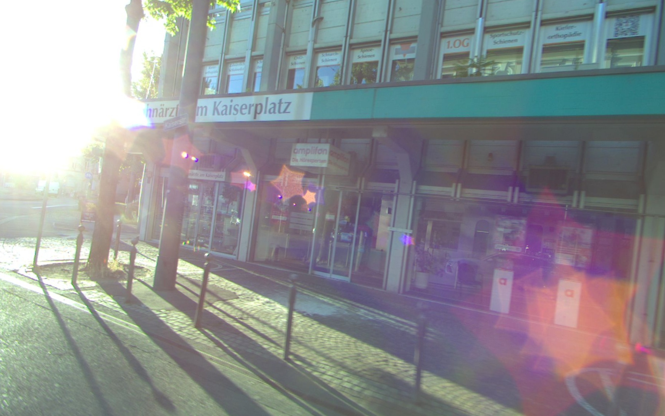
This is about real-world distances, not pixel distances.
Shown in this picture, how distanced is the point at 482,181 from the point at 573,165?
1.79 metres

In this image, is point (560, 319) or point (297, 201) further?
point (297, 201)

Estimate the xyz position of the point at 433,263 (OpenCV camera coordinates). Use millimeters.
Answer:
(2619, 1387, 9619)

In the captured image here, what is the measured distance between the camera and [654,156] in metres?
6.68

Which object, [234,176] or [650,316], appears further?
[234,176]

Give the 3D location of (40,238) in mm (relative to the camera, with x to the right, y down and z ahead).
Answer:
(-8761, 896, 11428)

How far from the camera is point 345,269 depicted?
12413 millimetres

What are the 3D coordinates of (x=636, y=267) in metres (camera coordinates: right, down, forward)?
(5.47, 1.03, 6.63)

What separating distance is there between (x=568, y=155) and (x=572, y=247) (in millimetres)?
1865

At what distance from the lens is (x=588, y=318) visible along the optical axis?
8.79 meters

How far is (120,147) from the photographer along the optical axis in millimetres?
7480

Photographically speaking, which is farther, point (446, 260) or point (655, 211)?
point (446, 260)

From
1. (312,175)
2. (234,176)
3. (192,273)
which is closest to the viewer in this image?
(192,273)

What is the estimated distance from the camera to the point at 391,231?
888 centimetres

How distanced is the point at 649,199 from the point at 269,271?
27.3 ft

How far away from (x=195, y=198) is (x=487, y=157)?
9.11 m

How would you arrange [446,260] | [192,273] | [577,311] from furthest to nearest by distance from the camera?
1. [446,260]
2. [192,273]
3. [577,311]

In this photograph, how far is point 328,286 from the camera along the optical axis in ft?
28.9

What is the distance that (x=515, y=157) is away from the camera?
27.3ft

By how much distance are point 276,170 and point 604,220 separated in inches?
390

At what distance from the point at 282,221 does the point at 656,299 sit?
8571 millimetres

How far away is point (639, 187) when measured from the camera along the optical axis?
23.2ft

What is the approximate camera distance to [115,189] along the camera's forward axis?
24.6 feet
